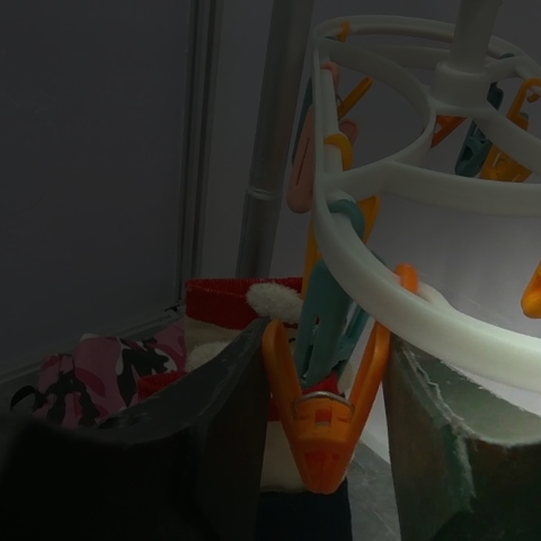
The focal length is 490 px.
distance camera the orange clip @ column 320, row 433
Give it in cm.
The orange clip @ column 320, row 433 sits about 13.6 centimetres away.
